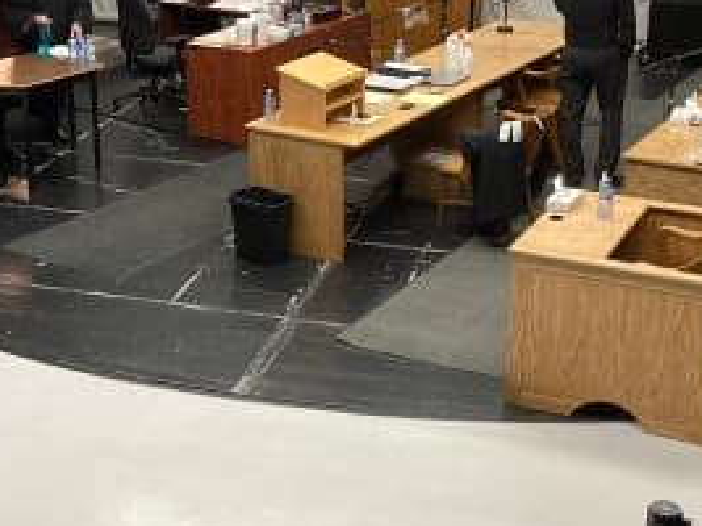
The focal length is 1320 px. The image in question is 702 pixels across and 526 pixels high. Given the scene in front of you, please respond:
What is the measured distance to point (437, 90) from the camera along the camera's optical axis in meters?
8.18

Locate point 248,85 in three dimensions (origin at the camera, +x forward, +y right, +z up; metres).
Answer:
(9.50, -0.75, 1.29)

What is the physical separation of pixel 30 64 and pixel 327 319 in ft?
11.7

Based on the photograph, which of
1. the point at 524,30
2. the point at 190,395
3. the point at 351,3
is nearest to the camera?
the point at 190,395

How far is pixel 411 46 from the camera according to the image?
39.8 feet

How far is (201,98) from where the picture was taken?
9.73 metres

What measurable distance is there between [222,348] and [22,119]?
4905 millimetres

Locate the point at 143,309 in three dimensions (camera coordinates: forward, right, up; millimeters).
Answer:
(6730, -1069, -236)

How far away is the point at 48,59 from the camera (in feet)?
30.1

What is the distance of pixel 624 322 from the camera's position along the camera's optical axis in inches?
216

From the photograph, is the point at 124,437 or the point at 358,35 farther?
the point at 358,35

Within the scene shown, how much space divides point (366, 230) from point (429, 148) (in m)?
0.83

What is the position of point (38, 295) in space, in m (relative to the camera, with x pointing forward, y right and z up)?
(6.88, -1.65, -0.17)

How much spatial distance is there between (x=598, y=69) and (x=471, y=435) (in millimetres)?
3498

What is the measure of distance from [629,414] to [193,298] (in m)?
2.40

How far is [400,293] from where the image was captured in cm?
698

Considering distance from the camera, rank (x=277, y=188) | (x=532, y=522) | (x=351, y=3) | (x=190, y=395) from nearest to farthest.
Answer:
1. (x=532, y=522)
2. (x=190, y=395)
3. (x=277, y=188)
4. (x=351, y=3)

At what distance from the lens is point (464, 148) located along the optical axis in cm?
777

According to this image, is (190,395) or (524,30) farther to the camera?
(524,30)

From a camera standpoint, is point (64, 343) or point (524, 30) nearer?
point (64, 343)

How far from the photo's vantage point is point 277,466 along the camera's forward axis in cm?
522

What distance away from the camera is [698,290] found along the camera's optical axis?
5.27 m

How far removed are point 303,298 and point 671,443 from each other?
2.19 metres
